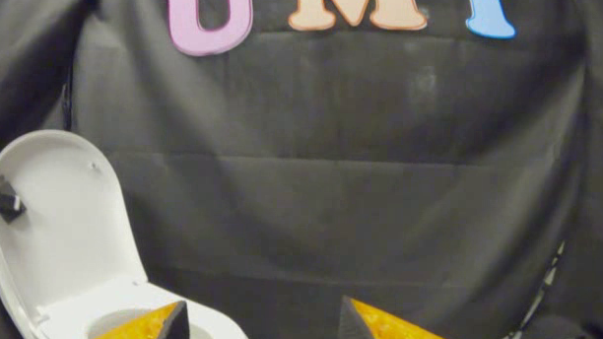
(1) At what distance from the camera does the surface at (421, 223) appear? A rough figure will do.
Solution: It's about 76cm away.
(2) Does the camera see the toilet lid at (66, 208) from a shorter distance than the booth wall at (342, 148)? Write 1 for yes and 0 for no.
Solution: 1
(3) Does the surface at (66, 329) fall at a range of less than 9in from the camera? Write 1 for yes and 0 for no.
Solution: 0
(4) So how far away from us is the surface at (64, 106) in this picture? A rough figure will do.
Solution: Close to 79cm.
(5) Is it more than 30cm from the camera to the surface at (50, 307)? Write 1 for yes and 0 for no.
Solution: 1
